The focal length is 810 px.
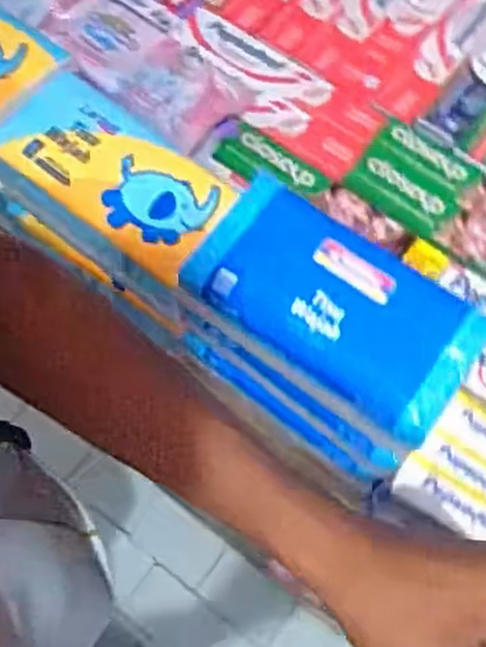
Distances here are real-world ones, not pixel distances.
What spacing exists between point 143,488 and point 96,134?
92.0 centimetres

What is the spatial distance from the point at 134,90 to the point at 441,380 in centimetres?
35.1

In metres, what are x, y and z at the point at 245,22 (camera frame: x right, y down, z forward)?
(0.003, -0.299, 0.779)

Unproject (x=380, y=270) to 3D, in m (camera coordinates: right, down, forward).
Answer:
(0.089, -0.035, 0.525)

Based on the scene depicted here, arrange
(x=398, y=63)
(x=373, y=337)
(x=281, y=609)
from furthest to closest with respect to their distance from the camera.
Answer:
1. (x=281, y=609)
2. (x=398, y=63)
3. (x=373, y=337)

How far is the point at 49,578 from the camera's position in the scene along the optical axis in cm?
54.8

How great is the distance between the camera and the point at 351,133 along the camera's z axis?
73.2 centimetres

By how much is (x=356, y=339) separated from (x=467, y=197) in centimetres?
27.0

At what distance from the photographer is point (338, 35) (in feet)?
2.541

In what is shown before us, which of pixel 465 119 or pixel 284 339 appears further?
pixel 465 119

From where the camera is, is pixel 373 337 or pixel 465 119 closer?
pixel 373 337

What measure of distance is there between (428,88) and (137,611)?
99.9 cm

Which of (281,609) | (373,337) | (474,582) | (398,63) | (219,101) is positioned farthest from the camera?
(281,609)

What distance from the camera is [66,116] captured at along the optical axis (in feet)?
1.974

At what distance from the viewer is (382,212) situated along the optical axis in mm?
704

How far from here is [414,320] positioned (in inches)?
19.94

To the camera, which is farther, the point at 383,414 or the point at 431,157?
the point at 431,157

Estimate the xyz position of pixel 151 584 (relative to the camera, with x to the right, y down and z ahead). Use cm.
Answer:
(-15.2, 43.1, 139.1)

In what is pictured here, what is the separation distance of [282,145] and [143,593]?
92.0 cm

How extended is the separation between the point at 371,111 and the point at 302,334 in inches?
12.52

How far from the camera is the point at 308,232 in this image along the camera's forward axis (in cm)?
53.2

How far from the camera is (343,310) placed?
512 mm

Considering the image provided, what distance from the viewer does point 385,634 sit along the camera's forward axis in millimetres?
375
